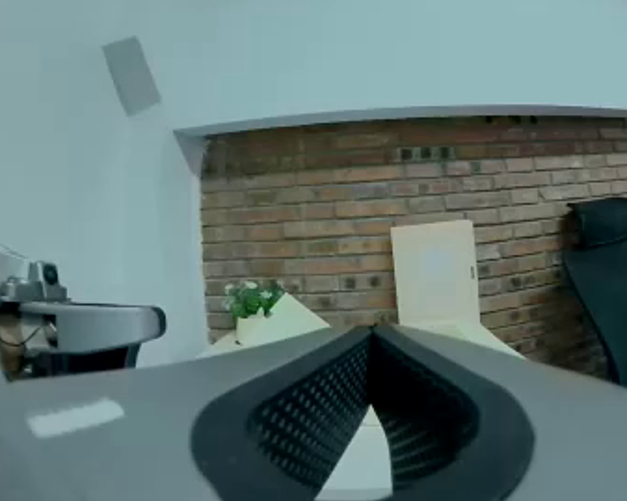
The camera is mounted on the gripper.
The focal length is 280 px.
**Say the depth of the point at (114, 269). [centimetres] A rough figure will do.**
69 centimetres or so.

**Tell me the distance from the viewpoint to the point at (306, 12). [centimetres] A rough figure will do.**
Approximately 73 centimetres.

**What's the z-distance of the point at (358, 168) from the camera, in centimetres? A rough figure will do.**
Approximately 89 centimetres.

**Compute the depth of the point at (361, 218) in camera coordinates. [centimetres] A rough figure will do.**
The depth is 90 centimetres.

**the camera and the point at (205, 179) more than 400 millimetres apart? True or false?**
True.

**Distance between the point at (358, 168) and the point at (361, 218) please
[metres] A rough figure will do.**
About 0.17 metres.

